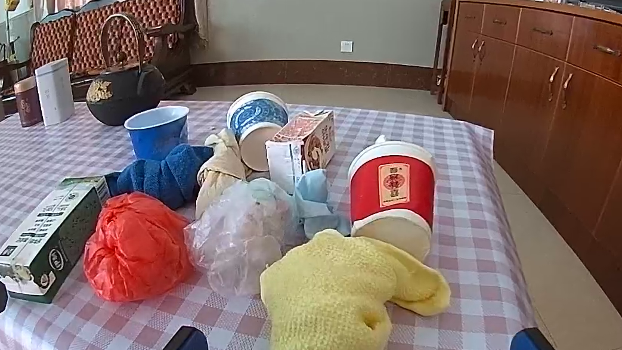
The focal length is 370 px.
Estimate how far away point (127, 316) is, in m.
0.196
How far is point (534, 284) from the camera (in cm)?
92.5
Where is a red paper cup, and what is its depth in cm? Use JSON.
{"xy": [391, 177], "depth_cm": 24.6}
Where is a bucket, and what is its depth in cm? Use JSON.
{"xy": [259, 113], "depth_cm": 35.9}
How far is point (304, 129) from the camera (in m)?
0.341
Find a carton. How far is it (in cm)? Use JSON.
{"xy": [302, 145], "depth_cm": 30.9}
